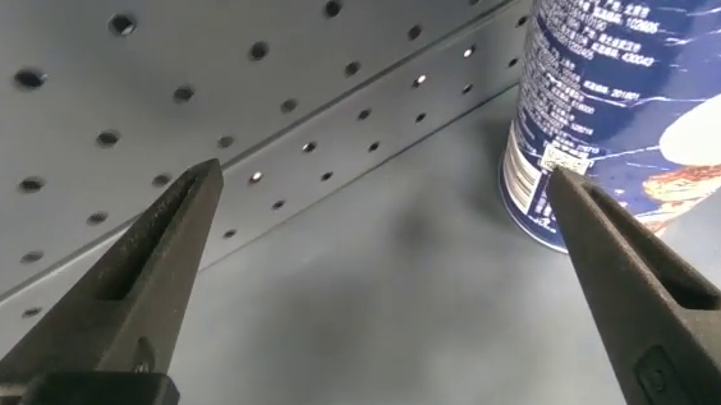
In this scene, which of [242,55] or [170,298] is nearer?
[170,298]

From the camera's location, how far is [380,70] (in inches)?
5.81

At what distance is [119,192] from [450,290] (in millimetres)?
125

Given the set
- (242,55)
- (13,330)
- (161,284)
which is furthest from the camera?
(13,330)

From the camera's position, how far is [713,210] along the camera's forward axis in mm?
167

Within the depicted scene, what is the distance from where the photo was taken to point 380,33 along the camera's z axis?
134 millimetres

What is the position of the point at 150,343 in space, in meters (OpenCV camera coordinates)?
(-0.042, 0.028, 0.082)

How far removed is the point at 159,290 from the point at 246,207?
0.281ft

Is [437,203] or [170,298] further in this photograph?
[437,203]

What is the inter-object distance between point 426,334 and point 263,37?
0.120m

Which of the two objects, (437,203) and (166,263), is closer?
(166,263)

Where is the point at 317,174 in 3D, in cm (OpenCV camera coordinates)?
(-1.8, -1.2, 17.7)

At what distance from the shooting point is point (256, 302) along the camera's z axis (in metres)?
0.179

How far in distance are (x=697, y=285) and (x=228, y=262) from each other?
0.165m

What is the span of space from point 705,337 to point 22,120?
151mm

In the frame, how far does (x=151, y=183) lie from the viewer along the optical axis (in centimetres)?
13.5

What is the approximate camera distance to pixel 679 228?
0.546 ft

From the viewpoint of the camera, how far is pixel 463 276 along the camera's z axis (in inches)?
6.67

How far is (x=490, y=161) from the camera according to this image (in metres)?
0.189

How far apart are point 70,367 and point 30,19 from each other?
0.232 feet

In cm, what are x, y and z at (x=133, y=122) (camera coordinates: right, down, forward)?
(-6.3, -2.2, 11.4)

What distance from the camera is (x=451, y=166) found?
190 mm

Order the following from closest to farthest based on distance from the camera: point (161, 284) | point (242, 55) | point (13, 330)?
point (161, 284) → point (242, 55) → point (13, 330)
